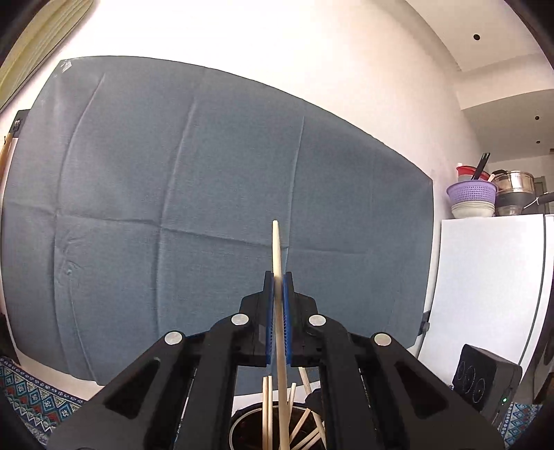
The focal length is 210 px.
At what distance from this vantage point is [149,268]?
0.869 ft

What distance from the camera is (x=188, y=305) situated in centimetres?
28.8

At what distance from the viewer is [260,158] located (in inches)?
13.64

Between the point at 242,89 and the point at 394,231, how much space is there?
488mm

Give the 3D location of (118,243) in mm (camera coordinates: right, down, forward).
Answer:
(-227, 26, 246)

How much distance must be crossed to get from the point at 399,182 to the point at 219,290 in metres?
0.533

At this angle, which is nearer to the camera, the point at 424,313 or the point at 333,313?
the point at 333,313

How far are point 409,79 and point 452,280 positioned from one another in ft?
2.779

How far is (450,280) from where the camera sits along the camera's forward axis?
571 millimetres

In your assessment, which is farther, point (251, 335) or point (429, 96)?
point (429, 96)

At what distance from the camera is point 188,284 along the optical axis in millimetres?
289

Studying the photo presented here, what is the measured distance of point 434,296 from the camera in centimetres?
62.0

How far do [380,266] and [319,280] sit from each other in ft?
0.628

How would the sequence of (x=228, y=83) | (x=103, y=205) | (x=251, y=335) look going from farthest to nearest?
(x=228, y=83) → (x=103, y=205) → (x=251, y=335)

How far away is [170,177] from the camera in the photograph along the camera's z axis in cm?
28.4

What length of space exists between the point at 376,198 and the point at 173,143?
0.446m

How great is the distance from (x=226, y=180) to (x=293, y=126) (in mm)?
172

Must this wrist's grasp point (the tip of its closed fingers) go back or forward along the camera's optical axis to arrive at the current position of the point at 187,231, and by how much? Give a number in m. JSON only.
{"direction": "forward", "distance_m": 0.162}

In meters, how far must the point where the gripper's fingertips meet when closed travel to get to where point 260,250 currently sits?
0.211

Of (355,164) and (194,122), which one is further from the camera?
(355,164)

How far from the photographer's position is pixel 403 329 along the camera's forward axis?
21.09 inches

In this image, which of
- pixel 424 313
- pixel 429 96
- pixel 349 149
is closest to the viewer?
pixel 349 149

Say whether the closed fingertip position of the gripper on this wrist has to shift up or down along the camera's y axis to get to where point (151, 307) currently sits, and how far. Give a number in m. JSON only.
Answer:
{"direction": "down", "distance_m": 0.087}

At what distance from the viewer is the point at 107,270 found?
236 mm

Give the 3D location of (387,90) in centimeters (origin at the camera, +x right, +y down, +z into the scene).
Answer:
(37.6, -45.7, 54.0)

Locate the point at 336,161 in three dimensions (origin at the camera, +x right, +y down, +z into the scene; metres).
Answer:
(0.127, -0.135, 0.418)

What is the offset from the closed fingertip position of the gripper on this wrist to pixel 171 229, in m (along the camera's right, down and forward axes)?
(-0.150, -0.030, 0.152)
